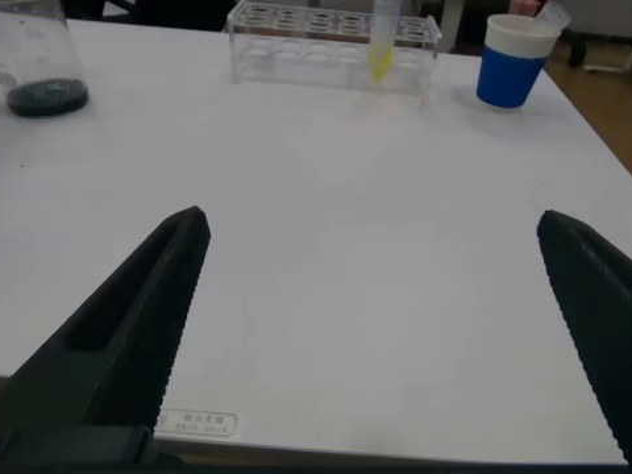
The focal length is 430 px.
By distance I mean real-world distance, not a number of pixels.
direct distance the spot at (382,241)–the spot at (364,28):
316 mm
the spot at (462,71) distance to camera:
586 mm
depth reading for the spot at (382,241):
321 mm
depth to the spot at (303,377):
237 mm
